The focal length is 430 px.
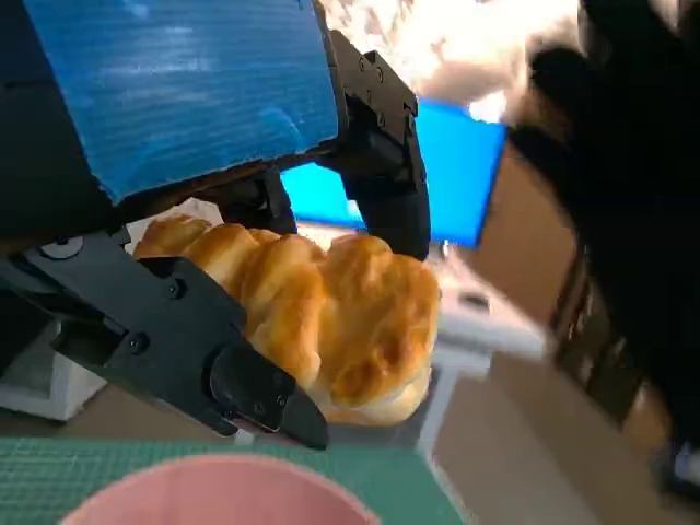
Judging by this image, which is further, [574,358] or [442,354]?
[574,358]

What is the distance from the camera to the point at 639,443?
207.6 centimetres

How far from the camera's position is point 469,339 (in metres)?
1.00

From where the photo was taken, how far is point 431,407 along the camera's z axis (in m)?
1.31

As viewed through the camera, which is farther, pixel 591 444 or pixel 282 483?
pixel 591 444

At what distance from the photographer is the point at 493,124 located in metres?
1.14

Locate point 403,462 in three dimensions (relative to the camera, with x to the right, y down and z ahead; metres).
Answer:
(0.062, 0.224, 0.486)

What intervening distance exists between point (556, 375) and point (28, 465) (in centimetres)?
304.1

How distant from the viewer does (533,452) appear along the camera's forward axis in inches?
73.16

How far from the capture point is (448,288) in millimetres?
1232

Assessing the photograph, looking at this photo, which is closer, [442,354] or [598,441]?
[442,354]

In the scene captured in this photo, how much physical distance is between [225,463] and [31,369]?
1.41m

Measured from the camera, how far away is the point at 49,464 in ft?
1.19

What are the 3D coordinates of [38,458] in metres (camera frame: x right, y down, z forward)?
(-0.265, 0.166, 0.364)

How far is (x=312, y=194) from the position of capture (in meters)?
1.15

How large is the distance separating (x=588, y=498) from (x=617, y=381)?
91.5 cm

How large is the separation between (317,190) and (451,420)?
1329mm
